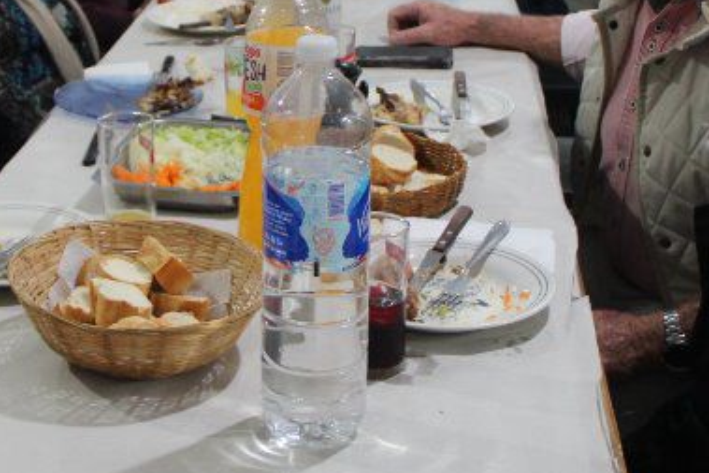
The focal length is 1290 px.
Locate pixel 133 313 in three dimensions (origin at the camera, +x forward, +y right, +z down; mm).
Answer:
(1206, -208, 73)

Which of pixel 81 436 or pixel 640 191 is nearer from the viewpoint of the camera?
pixel 81 436

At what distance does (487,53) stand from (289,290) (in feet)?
4.79

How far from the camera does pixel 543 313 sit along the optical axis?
1.43 m

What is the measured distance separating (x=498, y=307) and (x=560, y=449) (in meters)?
0.27

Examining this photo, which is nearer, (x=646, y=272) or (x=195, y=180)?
(x=195, y=180)

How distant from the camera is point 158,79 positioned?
2.12m

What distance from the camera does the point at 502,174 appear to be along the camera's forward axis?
6.12ft

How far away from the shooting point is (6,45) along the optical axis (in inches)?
104

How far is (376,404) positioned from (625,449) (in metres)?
0.34

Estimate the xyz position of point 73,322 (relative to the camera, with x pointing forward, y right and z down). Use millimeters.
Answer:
(1174, -258, 80)

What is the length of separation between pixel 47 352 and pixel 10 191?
52cm

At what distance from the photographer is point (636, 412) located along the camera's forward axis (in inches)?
70.1

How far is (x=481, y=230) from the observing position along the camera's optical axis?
160cm

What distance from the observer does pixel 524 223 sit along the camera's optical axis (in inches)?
66.4

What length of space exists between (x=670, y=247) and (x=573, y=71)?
745mm

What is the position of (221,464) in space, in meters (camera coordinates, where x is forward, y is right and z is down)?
(1.13, -0.12, 0.20)

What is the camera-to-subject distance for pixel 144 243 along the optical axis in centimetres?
132

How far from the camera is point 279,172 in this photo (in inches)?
43.5

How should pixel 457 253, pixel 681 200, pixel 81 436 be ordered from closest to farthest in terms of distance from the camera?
1. pixel 81 436
2. pixel 457 253
3. pixel 681 200

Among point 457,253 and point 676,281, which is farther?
point 676,281

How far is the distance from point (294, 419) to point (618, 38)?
1.23 m

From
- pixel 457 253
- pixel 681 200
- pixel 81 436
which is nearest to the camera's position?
pixel 81 436
